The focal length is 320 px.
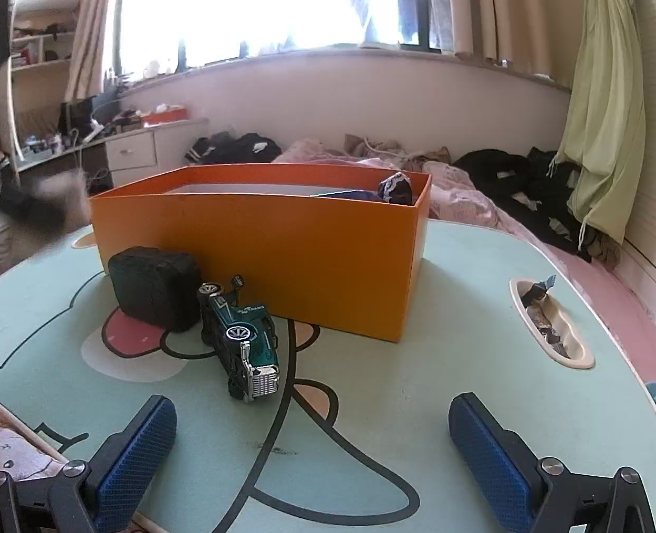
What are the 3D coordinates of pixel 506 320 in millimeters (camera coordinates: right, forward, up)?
(114, 183, -31)

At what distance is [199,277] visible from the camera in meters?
0.169

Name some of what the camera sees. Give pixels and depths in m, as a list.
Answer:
- orange box [260, 253]: 0.166 m
- table [418, 400]: 0.128 m
- black pouch [155, 290]: 0.156 m
- green toy truck [242, 337]: 0.121 m

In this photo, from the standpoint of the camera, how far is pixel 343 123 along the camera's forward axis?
132.0cm

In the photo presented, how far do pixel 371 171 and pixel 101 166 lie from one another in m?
1.797

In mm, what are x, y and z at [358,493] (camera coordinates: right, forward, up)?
(11, 88, -74)

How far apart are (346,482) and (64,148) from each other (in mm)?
2161

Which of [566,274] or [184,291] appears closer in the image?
[184,291]

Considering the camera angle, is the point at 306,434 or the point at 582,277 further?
the point at 582,277

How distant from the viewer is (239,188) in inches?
11.80

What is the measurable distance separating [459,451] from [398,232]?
0.306ft

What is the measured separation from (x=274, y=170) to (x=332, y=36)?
1.379 metres

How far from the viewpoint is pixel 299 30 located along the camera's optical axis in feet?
4.118

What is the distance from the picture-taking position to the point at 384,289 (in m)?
0.153

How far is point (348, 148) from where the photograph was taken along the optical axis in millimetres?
1291

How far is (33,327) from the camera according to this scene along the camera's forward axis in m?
0.164

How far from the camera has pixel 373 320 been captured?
0.162 meters

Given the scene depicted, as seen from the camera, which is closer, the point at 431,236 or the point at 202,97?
the point at 431,236
